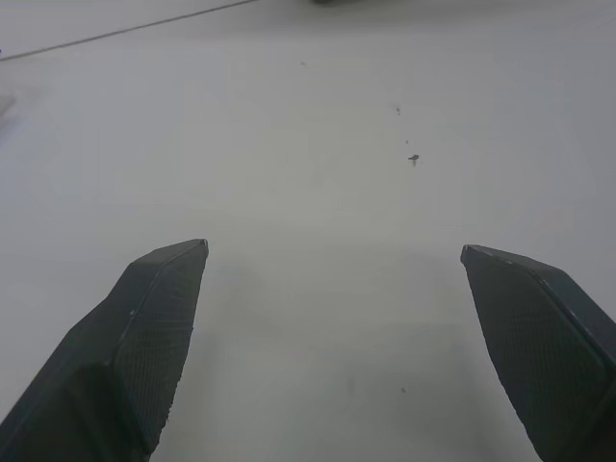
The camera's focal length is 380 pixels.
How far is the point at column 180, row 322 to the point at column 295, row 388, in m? Around 0.041 m, point to point.
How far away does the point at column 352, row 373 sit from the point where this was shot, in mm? Maybe 105 mm.
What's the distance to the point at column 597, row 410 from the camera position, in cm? Approximately 5.7 cm.
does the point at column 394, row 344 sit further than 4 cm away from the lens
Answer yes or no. Yes.
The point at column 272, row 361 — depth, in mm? About 107 mm.
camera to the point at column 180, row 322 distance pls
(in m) 0.080 m from the camera.
